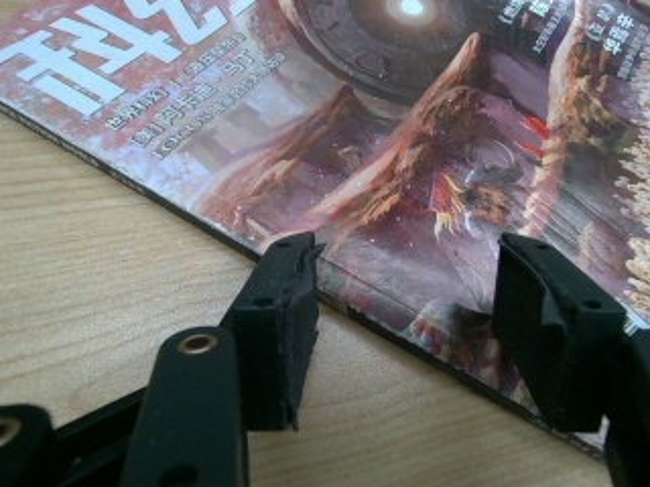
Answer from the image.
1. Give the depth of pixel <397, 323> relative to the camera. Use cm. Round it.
10 cm
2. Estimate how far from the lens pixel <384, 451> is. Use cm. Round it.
10 cm
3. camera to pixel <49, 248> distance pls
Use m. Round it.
0.12 m
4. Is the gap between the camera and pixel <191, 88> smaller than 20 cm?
yep
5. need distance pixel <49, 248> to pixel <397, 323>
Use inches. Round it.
4 in
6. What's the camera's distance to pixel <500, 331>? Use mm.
93 mm
